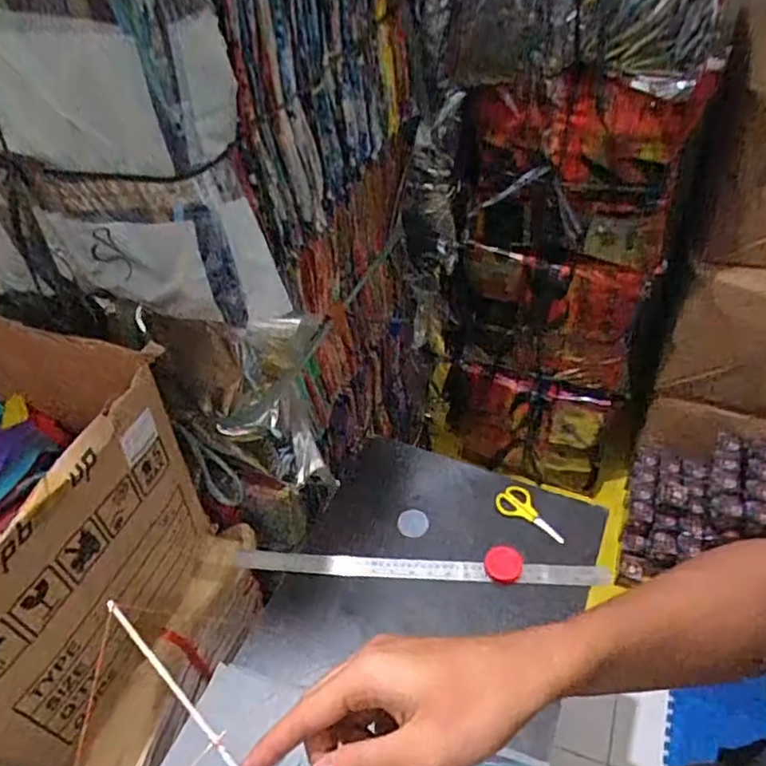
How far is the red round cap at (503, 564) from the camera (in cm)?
85.3
